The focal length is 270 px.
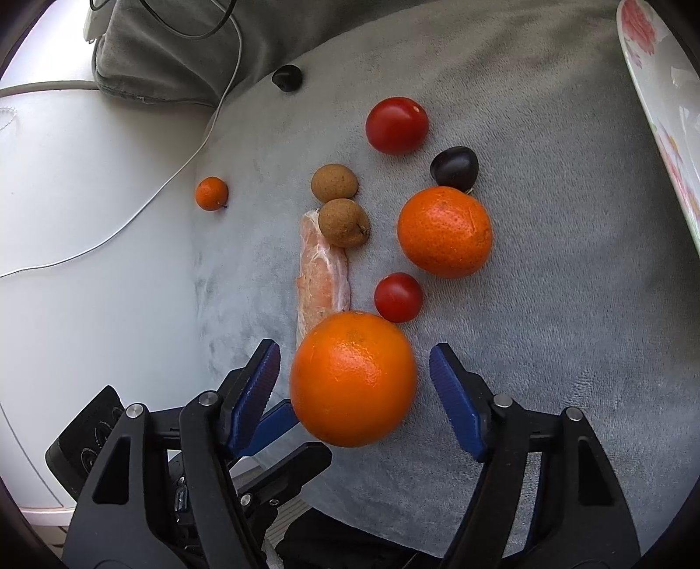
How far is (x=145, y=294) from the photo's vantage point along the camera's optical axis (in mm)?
284

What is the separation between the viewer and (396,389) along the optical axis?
4.19 inches

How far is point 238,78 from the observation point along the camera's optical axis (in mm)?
243

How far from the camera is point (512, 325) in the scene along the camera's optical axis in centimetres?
10.8

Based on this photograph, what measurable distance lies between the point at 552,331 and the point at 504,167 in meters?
0.079

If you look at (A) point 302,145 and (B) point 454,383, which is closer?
(B) point 454,383

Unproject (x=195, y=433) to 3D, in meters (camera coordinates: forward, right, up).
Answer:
(0.055, -0.043, -0.043)

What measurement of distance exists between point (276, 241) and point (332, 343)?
0.404 feet

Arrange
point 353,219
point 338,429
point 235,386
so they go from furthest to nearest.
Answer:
point 353,219 → point 338,429 → point 235,386

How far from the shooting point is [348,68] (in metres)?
0.149

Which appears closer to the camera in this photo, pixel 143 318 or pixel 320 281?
pixel 320 281

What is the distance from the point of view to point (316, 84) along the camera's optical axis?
0.169 m

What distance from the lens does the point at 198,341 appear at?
345mm

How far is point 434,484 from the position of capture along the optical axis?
12.9cm

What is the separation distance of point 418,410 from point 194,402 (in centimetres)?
11.9

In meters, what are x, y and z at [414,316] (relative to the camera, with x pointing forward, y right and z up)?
(0.130, 0.031, -0.020)

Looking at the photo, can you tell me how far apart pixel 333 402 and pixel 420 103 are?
15.6cm

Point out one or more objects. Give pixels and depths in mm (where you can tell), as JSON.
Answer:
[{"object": "mandarin", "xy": [444, 231], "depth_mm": 93}, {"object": "grey towel", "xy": [568, 306], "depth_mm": 90}, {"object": "floral plate", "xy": [656, 88]}, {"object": "small cherry tomato", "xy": [398, 296], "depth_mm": 126}]
